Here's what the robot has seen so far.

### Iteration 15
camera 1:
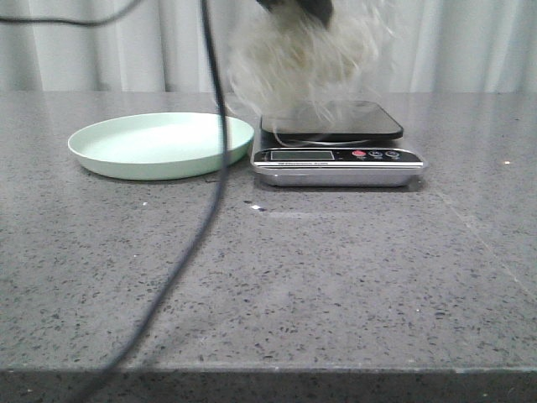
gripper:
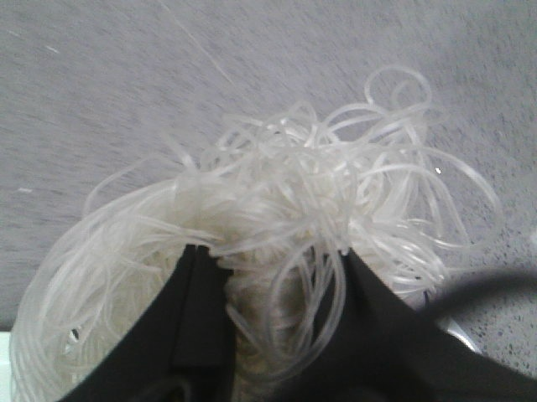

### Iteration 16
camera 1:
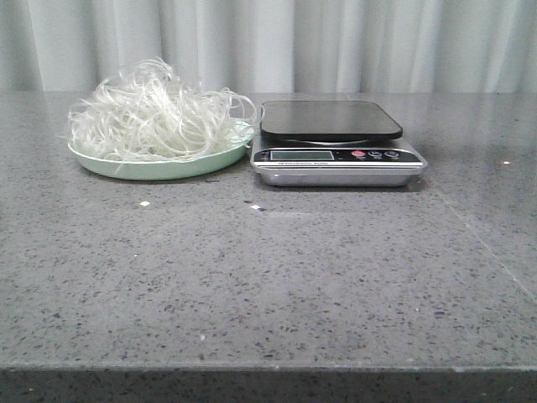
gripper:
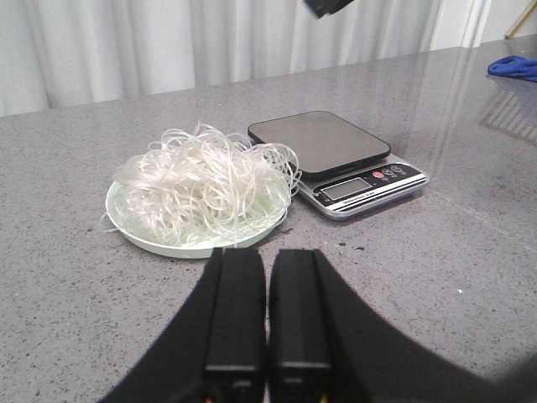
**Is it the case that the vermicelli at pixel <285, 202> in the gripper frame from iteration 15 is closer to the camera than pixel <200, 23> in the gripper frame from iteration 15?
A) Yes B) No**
A) Yes

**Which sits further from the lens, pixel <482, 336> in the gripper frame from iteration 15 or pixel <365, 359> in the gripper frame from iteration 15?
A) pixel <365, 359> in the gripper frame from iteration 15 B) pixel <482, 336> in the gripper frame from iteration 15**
B) pixel <482, 336> in the gripper frame from iteration 15

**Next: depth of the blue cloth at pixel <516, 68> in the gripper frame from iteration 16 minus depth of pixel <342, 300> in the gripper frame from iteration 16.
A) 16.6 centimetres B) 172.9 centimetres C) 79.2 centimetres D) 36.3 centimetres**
C) 79.2 centimetres

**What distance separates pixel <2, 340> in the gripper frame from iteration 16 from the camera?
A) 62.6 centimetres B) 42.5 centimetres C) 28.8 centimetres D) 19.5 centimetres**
C) 28.8 centimetres

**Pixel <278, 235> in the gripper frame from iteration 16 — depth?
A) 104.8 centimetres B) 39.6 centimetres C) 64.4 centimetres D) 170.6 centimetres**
B) 39.6 centimetres

